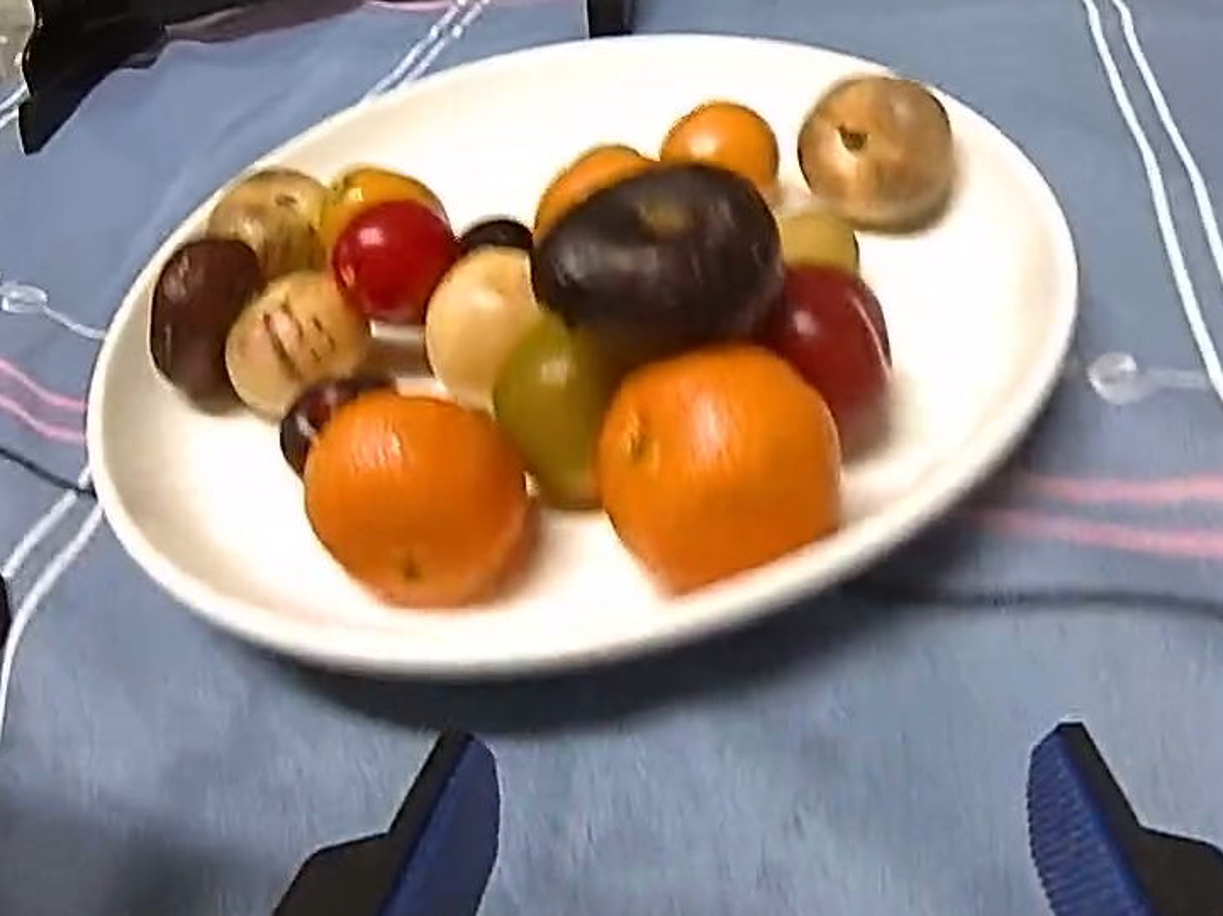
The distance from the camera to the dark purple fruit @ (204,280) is 0.233 metres.
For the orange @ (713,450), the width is 0.044 metres.
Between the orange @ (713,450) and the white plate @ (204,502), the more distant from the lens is the white plate.
